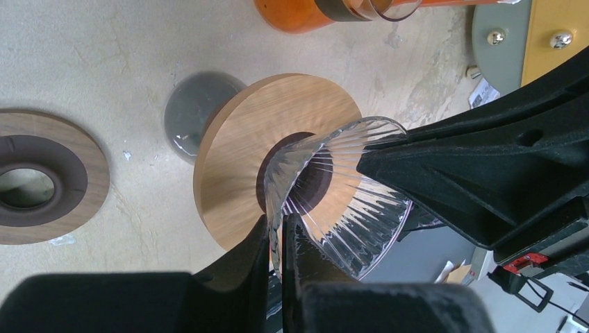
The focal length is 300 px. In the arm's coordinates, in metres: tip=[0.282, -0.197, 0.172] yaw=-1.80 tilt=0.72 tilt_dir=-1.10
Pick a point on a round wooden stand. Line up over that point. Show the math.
Round wooden stand: at (293, 103)
Where the gripper would land: (257, 197)
Offset right in the image ~ 0.023 m
Offset up in the image ~ 0.051 m
Image right, in the arm's axes = (cos(yaw), sin(yaw)) = (cos(-1.80), sin(-1.80)) = (-0.227, -0.974)
Image up, in the arm's axes = (-sin(yaw), cos(yaw)) = (0.974, -0.227)
Move = offset right * image right + offset up * image up = 0.023 * (-0.227, -0.974) + 0.051 * (0.974, -0.227) = (0.044, -0.034) m
New position = tip + move = (0.282, -0.197) + (0.044, -0.034) = (0.326, -0.231) m
Length of the move = sqrt(0.044**2 + (-0.034)**2) = 0.056 m
Lined up before the move (within 0.02 m)? 0.056 >= 0.02, so no
